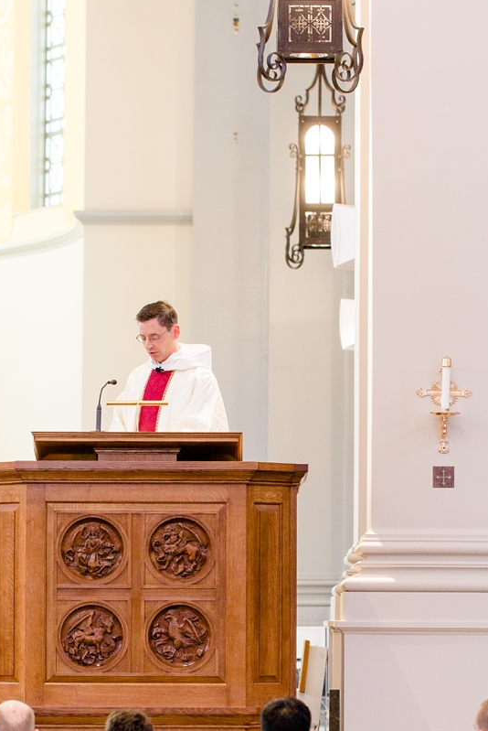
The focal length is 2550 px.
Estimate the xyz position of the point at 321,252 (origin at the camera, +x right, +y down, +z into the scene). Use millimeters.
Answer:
(751, -1102, 24750)

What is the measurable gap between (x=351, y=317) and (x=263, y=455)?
376 centimetres

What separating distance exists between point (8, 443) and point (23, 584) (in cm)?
2068

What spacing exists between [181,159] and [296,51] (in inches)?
575

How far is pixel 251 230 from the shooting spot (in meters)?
25.8

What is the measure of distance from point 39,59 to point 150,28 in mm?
5637

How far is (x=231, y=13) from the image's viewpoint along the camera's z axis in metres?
26.2

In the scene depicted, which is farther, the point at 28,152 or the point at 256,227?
the point at 28,152

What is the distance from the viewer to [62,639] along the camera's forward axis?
1006cm

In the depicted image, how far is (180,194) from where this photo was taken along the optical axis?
2677cm

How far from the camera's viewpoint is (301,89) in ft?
82.7

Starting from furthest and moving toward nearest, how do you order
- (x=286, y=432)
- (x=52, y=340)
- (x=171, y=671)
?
(x=52, y=340) → (x=286, y=432) → (x=171, y=671)

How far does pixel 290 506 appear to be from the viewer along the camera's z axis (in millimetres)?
10441

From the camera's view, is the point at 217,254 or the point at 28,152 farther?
the point at 28,152

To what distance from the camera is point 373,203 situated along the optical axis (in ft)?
37.7

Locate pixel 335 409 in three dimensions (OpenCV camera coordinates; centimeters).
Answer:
(89, 43, 2473)

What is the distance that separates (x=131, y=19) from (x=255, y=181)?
2.70m

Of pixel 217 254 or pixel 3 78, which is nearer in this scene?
pixel 217 254

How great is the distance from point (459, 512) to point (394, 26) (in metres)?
2.24

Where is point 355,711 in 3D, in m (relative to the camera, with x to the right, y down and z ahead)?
(0.48, 1.47, 10.80)

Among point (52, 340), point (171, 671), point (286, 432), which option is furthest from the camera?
point (52, 340)

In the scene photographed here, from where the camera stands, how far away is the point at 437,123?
1155 cm

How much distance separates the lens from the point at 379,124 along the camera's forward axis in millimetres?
11532
